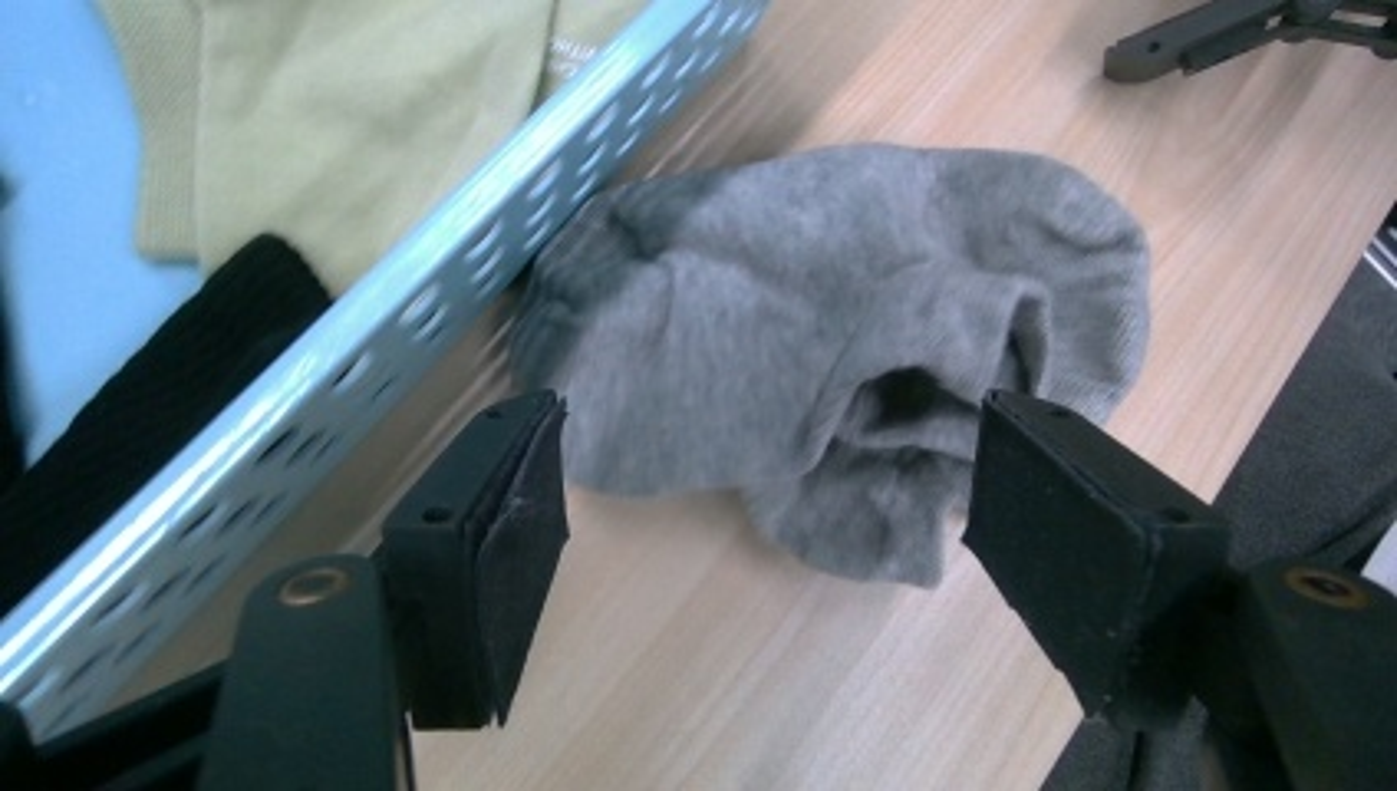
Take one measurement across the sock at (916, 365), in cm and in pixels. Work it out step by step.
Actual span ≈ 14.3 cm
Endpoints: (512, 349), (1137, 375)
Apparent span = √((1137 - 512)² + (375 - 349)²) = 626 px
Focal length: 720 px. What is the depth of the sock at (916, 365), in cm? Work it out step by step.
Distance from the camera = focal length × actual span / apparent span = 720 × 14.3 / 626 = 16.4 cm
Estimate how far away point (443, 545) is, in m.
0.067
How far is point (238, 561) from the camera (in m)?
0.147
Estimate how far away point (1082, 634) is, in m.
0.078
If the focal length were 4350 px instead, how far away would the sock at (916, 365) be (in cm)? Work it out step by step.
Distance from the camera = focal length × actual span / apparent span = 4350 × 14.3 / 626 = 99.4 cm
